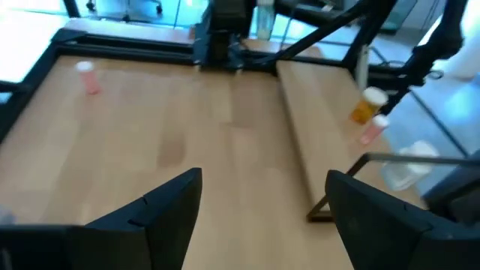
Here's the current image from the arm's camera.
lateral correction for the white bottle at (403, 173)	right
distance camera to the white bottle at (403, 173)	0.38 metres
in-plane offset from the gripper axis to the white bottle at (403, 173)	0.25 metres to the right and 0.13 metres down
